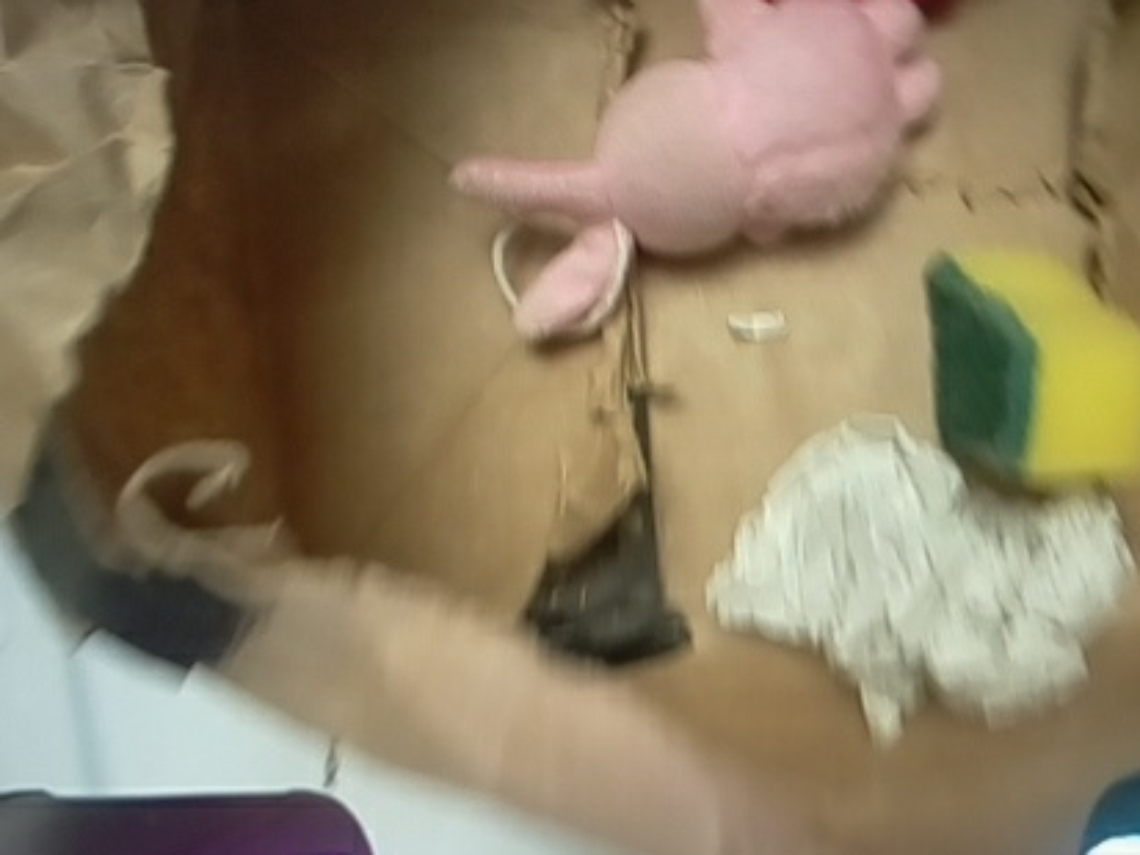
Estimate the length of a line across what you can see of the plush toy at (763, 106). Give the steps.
Actual span ≈ 9.4 cm
Edge pixels: (510, 208), (920, 44)
Span in the image = √((920 − 510)² + (208 − 44)²) = 442 px
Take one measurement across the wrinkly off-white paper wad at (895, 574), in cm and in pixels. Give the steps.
Actual span ≈ 7.2 cm
Edge pixels: (755, 510), (1084, 661)
Span in the image = √((1084 − 755)² + (661 − 510)²) = 362 px
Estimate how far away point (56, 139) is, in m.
0.11
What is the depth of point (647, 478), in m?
0.20
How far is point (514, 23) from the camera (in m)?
0.20
